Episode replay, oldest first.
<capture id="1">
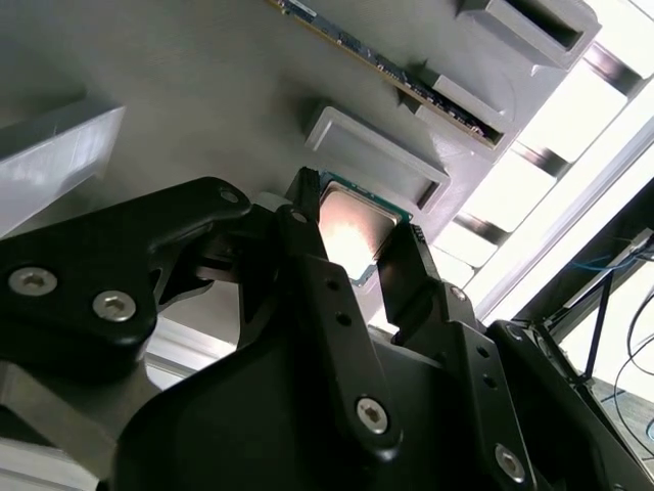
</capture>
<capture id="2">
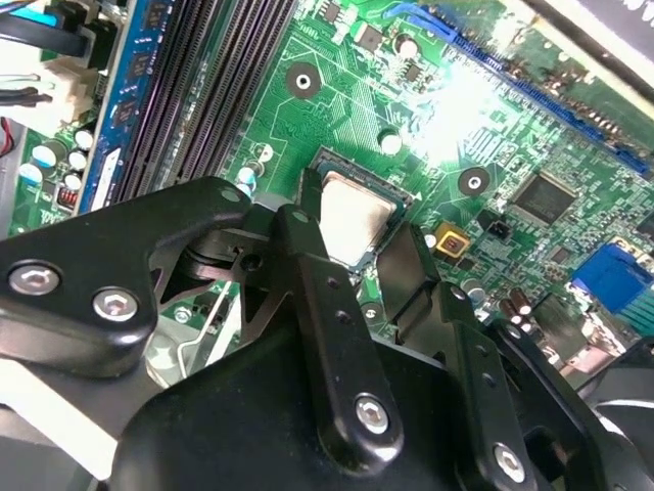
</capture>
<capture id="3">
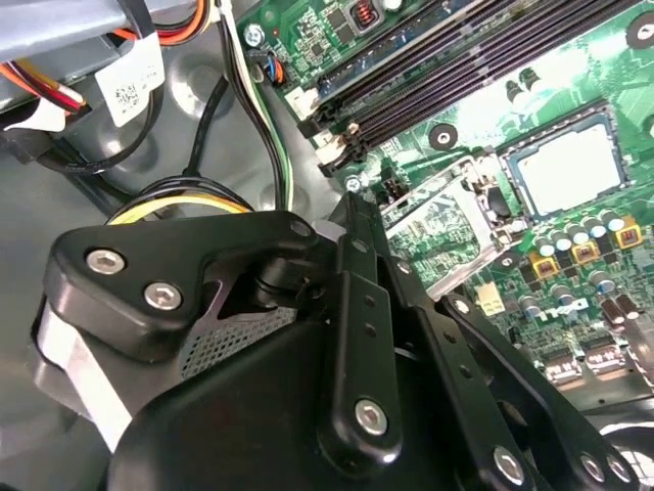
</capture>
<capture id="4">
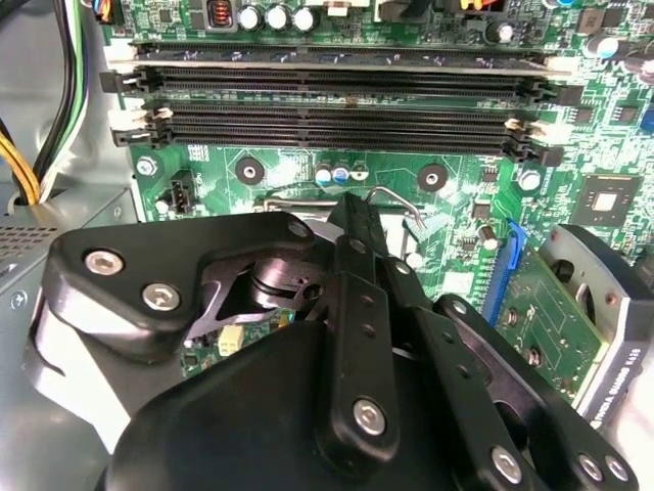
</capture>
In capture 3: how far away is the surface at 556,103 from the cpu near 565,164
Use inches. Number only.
1.0
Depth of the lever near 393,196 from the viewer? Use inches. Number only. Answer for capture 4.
6.8
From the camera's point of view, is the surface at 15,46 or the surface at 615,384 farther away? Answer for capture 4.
surface at 15,46
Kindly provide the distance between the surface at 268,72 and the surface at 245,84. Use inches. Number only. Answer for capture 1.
0.4
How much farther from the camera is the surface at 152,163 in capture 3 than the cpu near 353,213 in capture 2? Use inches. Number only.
1.8
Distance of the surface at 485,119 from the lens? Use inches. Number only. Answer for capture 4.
5.8
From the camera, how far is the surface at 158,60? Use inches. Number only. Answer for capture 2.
5.1
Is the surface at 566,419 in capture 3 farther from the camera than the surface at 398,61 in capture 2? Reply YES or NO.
NO.
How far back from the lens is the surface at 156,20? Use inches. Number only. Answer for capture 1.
5.6
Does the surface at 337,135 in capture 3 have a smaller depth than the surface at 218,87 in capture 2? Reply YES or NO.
NO.
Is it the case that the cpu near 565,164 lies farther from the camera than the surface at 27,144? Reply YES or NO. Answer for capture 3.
YES.
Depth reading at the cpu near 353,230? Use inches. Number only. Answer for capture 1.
5.9
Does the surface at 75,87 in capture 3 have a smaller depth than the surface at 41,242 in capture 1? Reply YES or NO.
NO.
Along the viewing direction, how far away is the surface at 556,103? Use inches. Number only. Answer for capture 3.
6.2
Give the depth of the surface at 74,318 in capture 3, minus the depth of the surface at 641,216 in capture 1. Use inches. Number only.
-31.4
